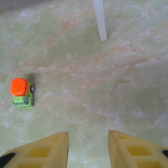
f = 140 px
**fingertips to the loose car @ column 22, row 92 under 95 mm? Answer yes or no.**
no

